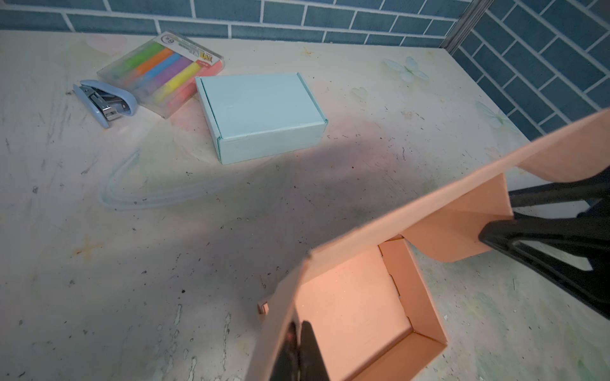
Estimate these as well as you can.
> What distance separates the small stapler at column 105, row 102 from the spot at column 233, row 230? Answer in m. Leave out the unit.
0.215
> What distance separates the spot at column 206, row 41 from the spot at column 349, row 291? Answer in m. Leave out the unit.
0.455
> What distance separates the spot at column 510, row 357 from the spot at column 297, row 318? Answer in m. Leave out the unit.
0.336
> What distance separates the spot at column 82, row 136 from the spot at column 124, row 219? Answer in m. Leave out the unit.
0.121
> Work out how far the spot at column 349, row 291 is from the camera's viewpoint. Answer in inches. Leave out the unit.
9.1
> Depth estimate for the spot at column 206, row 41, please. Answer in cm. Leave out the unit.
38.6
